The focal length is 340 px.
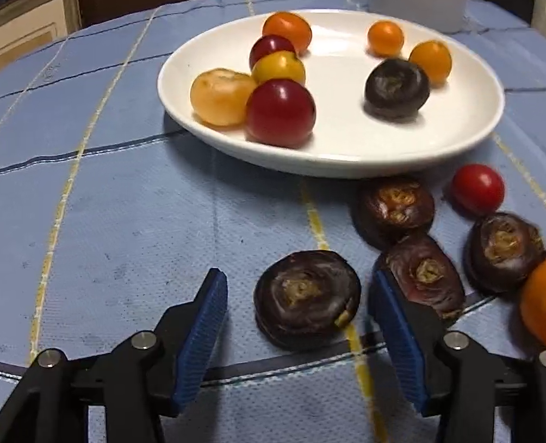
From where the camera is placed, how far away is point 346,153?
0.189 m

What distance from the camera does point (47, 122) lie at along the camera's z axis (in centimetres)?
26.0

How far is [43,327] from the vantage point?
13.8 cm

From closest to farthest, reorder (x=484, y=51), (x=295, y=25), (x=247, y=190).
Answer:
(x=247, y=190) → (x=295, y=25) → (x=484, y=51)

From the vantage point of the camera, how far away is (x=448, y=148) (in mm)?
142

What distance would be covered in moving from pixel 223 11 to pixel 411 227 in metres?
0.430

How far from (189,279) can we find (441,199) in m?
0.142

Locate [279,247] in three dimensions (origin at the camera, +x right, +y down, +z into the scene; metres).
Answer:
(0.003, 0.013, 0.162)

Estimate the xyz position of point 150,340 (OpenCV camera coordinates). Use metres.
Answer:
(-0.033, 0.032, 0.082)

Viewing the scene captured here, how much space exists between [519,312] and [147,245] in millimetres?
191

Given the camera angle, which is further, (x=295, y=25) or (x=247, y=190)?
(x=295, y=25)

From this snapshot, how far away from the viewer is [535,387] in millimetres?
53

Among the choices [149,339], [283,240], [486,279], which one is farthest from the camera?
[283,240]

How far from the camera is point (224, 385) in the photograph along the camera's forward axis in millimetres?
123

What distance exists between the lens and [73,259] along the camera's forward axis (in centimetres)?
16.5

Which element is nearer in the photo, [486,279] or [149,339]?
[149,339]

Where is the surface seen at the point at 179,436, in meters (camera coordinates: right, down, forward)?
(-0.038, 0.086, 0.110)

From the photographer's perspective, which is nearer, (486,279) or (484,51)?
(486,279)

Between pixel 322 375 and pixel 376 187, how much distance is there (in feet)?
0.295

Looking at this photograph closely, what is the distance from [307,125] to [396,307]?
0.115 m

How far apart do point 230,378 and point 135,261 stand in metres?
0.077

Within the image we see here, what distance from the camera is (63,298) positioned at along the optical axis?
0.490 ft

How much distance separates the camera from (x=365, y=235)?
0.533ft
